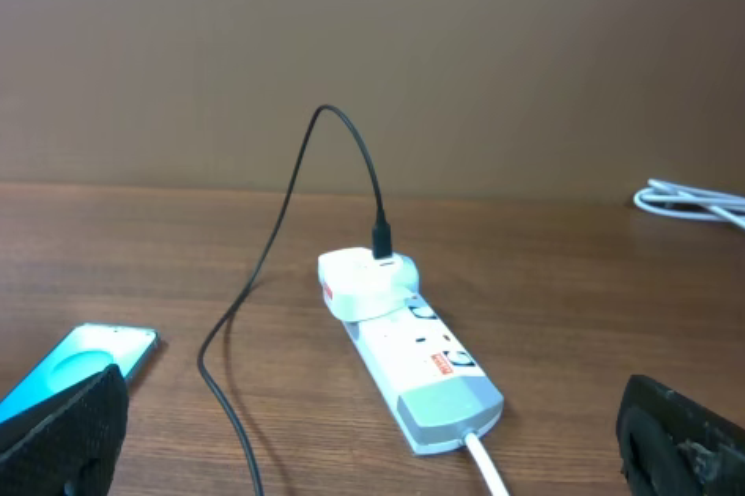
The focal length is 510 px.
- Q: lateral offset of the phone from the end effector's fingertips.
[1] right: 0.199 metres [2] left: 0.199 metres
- 2
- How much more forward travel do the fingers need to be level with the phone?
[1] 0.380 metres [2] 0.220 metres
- 2
